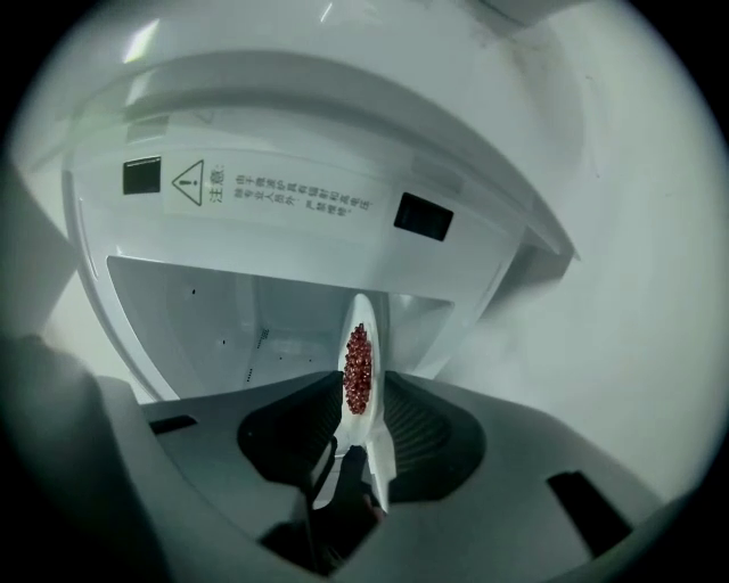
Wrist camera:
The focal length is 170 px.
spatial distance the surface at (509, 311) to the warning label @ (269, 189)	5 in
nearest pick (the surface at (481, 336), the warning label @ (269, 189))	The warning label @ (269, 189)
camera range to the surface at (463, 286)	3 in
the surface at (509, 311) depth	3 in
the surface at (463, 286) ↔ the surface at (230, 402) distance	4 in
